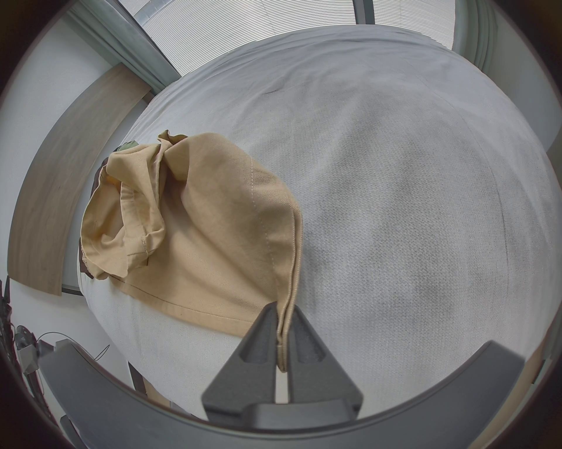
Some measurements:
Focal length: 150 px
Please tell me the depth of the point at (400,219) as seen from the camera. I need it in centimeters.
9.2 centimeters.

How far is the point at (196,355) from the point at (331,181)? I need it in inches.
Best guess: 8.0 inches.

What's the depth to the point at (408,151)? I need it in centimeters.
Somewhere near 10.2 centimeters.

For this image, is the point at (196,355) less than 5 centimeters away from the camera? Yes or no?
No.

